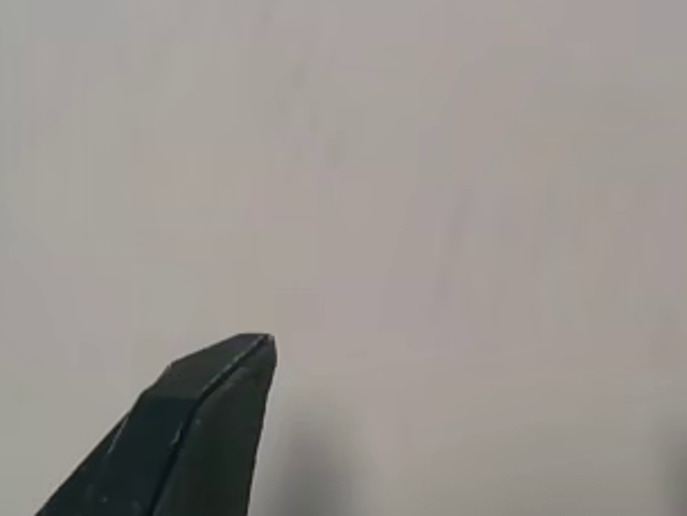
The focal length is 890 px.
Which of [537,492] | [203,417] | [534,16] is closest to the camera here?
[203,417]

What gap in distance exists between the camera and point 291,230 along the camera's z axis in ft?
0.54

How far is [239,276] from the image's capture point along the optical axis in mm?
160

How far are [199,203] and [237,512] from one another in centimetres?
6.8

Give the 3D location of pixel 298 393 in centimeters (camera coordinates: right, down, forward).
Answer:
(-0.8, 2.3, 15.3)

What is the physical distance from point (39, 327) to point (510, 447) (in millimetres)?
83

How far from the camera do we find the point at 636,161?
179 millimetres

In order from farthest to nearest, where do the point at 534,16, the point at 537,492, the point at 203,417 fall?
the point at 534,16 → the point at 537,492 → the point at 203,417

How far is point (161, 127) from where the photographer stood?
0.551 ft

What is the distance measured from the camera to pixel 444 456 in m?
0.15

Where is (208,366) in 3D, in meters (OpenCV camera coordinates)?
(-0.017, 0.013, 0.112)

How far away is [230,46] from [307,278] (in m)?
0.05

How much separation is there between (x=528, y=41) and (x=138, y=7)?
0.259 ft

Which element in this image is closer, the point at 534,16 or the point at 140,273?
the point at 140,273

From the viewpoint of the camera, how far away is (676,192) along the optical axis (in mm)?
177

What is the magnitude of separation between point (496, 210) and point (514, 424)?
0.137 ft

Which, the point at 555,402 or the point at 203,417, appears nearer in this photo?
the point at 203,417

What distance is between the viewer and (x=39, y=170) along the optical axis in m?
0.16

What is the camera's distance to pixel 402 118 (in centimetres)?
17.5

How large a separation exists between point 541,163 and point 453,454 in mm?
61

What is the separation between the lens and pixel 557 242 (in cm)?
17.0

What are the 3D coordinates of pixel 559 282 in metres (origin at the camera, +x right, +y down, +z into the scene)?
(0.041, 0.005, 0.167)
